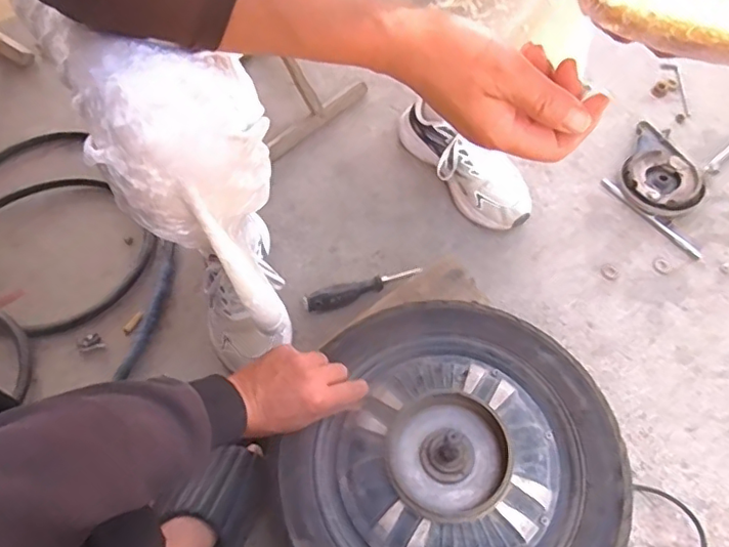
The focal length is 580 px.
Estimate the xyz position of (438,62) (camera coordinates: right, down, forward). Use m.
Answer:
(0.042, -0.120, 0.329)

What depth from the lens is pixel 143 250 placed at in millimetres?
848

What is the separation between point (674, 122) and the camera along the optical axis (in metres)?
0.948

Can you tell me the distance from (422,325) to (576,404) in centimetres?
17.9

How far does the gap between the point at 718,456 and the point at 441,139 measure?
545 mm

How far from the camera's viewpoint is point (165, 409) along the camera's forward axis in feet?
1.450

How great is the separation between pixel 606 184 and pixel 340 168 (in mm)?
415

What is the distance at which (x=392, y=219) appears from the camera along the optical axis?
2.883 ft

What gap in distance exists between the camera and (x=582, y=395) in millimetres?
588

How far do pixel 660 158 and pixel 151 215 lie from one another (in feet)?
2.538

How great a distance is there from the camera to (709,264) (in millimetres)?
834

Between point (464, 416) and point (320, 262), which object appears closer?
point (464, 416)

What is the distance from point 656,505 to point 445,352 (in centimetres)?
33.4

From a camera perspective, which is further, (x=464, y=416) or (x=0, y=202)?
(x=0, y=202)

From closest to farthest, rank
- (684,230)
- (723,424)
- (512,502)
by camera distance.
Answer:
1. (512,502)
2. (723,424)
3. (684,230)

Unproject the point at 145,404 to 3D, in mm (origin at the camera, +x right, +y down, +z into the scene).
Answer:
(-165, 99, 435)

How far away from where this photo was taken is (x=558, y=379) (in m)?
0.601

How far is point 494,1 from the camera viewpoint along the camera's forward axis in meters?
0.587

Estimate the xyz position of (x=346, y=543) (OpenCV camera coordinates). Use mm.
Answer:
(-17, 258, 551)

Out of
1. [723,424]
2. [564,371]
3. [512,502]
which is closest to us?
[512,502]

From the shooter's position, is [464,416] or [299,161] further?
[299,161]

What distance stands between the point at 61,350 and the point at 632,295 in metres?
0.792

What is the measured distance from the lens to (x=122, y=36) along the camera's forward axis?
37.6cm
